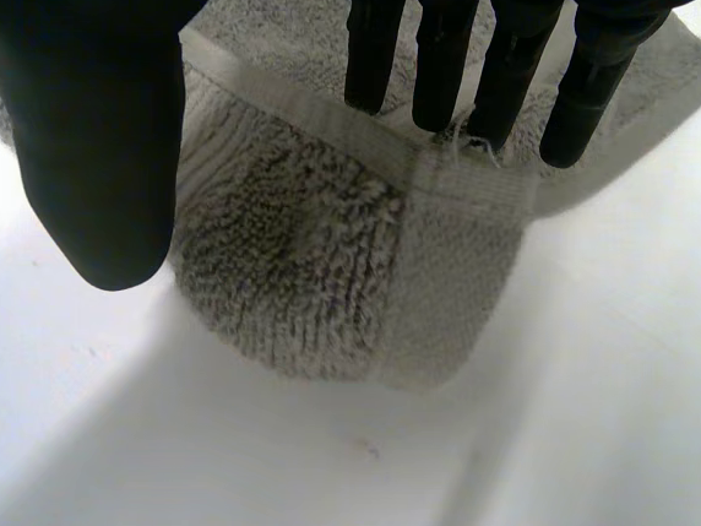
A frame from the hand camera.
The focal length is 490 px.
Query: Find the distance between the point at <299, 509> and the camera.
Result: Estimated at 0.14 m.
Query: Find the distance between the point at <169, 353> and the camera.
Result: Estimated at 0.15 m.
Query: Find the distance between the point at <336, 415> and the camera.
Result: Estimated at 0.15 m.
